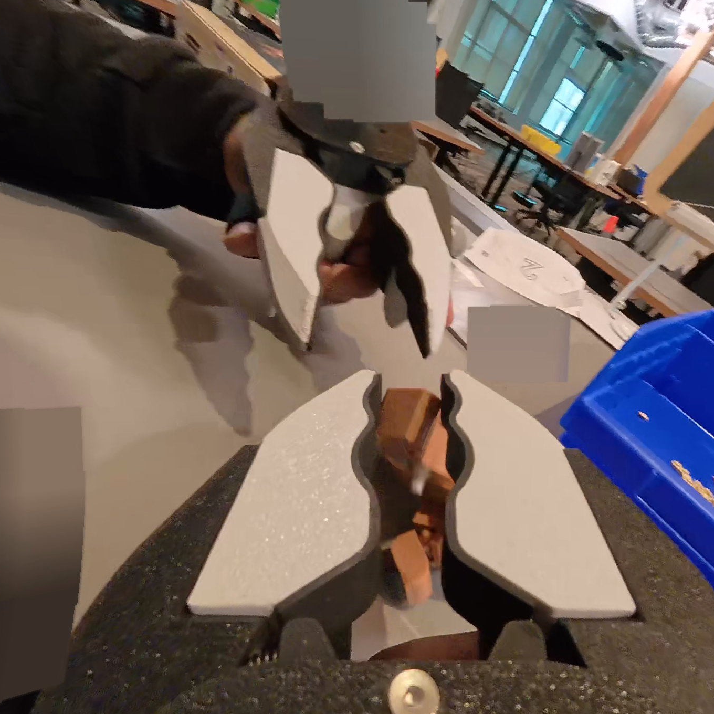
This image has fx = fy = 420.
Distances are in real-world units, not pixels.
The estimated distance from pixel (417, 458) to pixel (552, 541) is 0.070 m.
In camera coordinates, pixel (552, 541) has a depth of 0.066 m.
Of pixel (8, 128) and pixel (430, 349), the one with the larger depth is pixel (8, 128).
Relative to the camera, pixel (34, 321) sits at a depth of 0.228 m.
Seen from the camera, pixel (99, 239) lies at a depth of 0.299 m.
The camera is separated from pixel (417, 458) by 0.135 m.
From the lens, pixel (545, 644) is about 0.056 m away.
